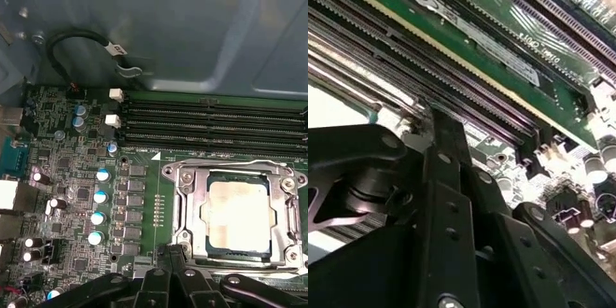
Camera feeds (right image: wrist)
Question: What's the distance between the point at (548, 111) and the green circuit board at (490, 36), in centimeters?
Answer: About 3.0 cm.

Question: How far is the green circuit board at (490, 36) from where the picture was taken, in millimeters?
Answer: About 121 mm.

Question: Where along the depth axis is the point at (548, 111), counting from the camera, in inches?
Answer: About 4.6 in.

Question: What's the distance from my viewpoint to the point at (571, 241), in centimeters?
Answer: About 11.5 cm.

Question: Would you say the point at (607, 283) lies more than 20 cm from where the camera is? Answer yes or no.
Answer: No.

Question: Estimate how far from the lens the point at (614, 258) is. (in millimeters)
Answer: About 195 mm.

